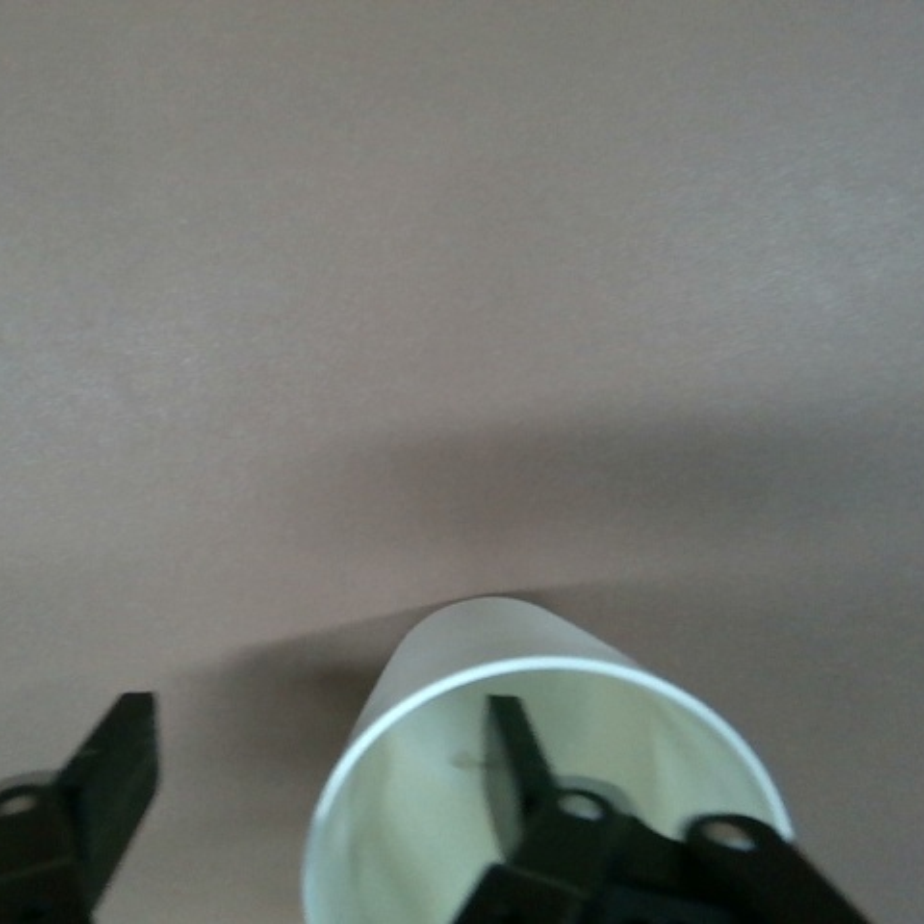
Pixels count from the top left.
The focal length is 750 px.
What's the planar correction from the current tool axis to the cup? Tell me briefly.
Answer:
That's 1.9 centimeters to the right and 2.8 centimeters down.
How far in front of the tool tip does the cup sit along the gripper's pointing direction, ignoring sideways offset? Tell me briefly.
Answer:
1.0 centimeters ahead.
